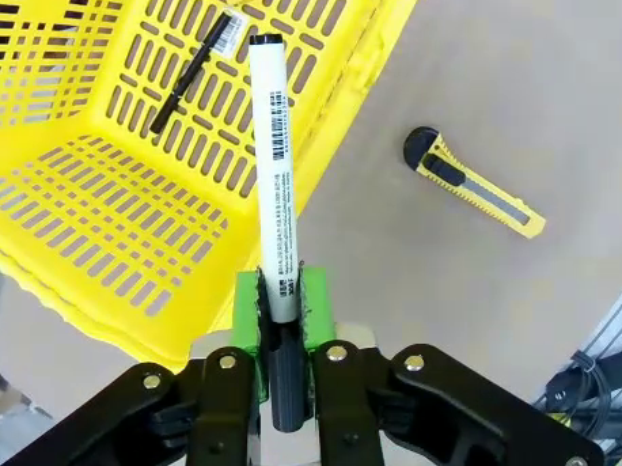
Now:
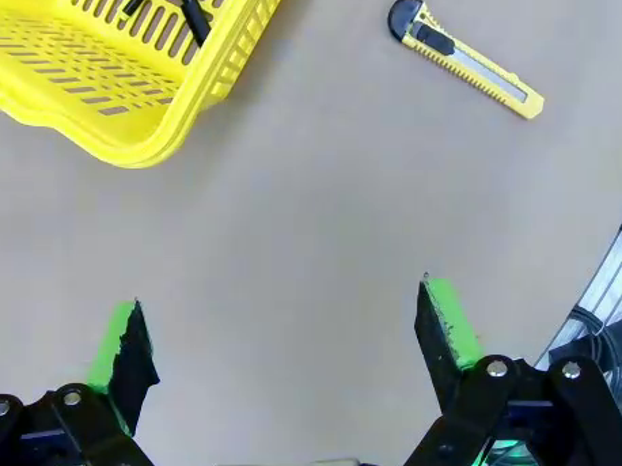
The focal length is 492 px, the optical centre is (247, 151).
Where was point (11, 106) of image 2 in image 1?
[77, 321]
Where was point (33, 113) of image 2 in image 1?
[101, 331]
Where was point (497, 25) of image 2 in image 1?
[510, 151]
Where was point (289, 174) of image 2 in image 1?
hidden
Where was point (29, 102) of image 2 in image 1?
[90, 317]
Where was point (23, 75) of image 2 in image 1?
[80, 287]
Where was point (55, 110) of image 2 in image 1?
[112, 328]
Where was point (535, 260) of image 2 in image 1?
[521, 347]
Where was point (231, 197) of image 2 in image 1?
hidden
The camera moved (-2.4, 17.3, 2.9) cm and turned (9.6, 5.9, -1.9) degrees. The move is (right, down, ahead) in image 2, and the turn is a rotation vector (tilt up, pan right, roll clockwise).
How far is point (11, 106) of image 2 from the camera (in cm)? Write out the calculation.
In image 1: (77, 321)
Lens distortion: too large to triangulate
Depth ≈ 22.6 cm
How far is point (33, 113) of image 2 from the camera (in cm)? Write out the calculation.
In image 1: (101, 331)
Lens distortion: too large to triangulate
Depth ≈ 22.3 cm
